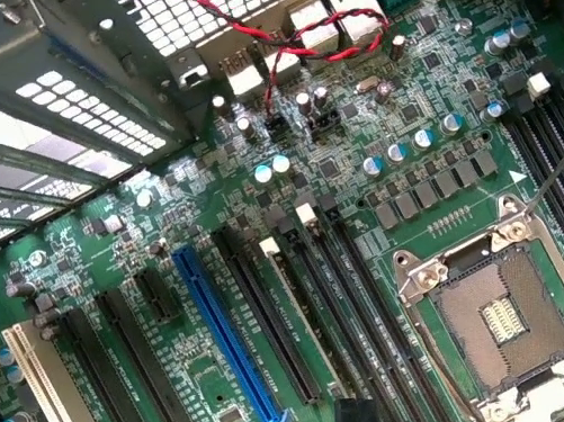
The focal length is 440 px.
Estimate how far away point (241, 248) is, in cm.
20.6
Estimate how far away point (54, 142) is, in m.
0.150
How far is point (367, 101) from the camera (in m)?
0.208
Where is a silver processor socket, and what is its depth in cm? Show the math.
Position in the image: (503, 312)
Edges: (462, 243), (555, 413)
Size in the image = √((555 − 462)² + (413 − 243)²) = 194 px
Physical size ≈ 8.6 cm
Depth = focal length × physical size / size in the image = 440 × 8.6 / 194 = 19.5 cm
